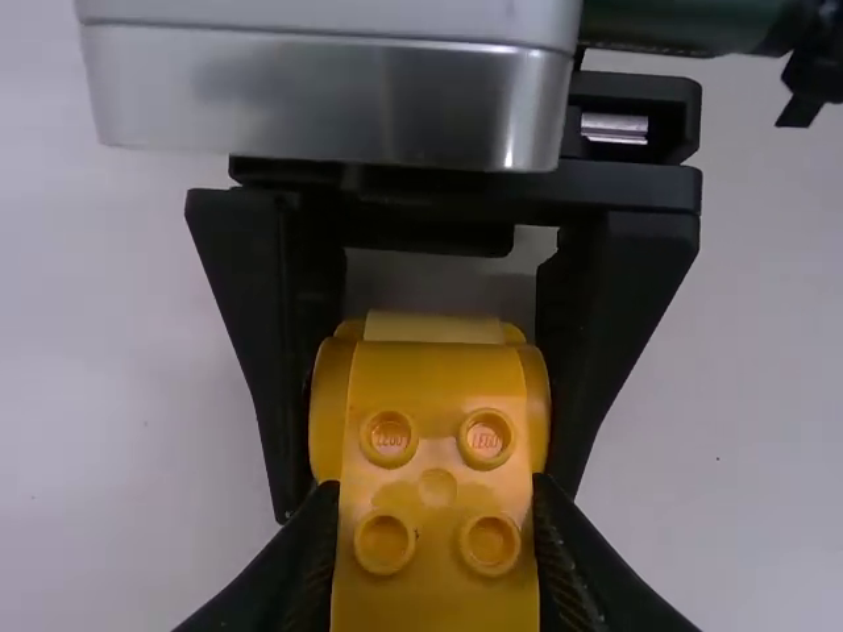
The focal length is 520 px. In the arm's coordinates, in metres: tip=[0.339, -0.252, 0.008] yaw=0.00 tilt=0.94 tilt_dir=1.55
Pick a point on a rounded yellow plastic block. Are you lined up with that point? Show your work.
Rounded yellow plastic block: at (428, 428)
Going straight down, the gripper lands at: (435, 507)
Offset right in the image ≈ -0.001 m
Offset up in the image ≈ 0.011 m
Image right, in the arm's axes = (cos(yaw), sin(yaw)) = (cos(0.00), sin(0.00)) = (1.000, 0.000)
Image up, in the arm's axes = (-sin(yaw), cos(yaw)) = (0.000, 1.000)
Move = offset right × image right + offset up × image up = -0.001 × (1.000, 0.000) + 0.011 × (0.000, 1.000) = (-0.001, 0.011) m
Target = tip + move = (0.339, -0.252) + (-0.001, 0.011) = (0.338, -0.241) m
Length of the move = √((-0.001)² + 0.011²) = 0.011 m
Lined up (within 0.02 m)? 0.011 < 0.02, so yes
